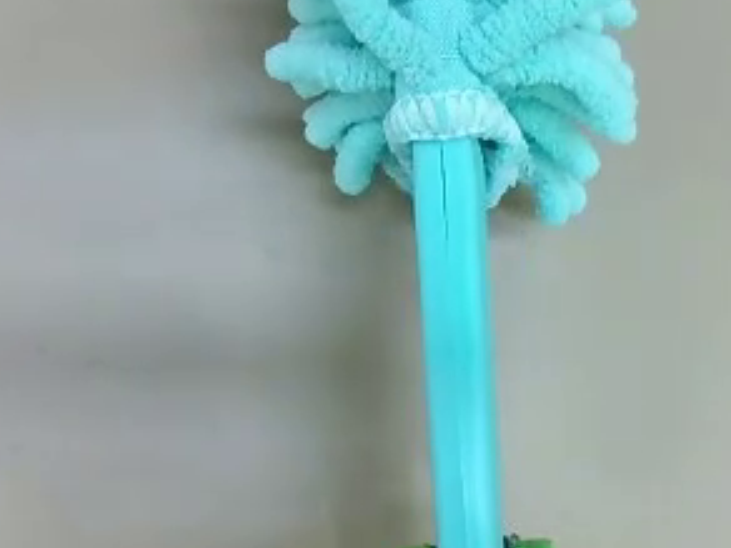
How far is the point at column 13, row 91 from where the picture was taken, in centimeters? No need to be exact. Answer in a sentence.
From the lens, the point at column 13, row 91 is about 19 centimeters away.
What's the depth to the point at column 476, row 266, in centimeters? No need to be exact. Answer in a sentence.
The distance between the lens and the point at column 476, row 266 is 14 centimeters.
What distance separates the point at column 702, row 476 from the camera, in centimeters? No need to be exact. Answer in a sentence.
In this image, the depth of the point at column 702, row 476 is roughly 20 centimeters.
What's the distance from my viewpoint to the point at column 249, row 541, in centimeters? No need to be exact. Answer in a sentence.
In this image, the depth of the point at column 249, row 541 is roughly 18 centimeters.
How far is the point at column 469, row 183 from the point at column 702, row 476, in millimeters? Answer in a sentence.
Measured in 3D, the distance from the point at column 469, row 183 to the point at column 702, row 476 is 112 millimeters.
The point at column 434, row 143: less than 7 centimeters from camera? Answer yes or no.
no
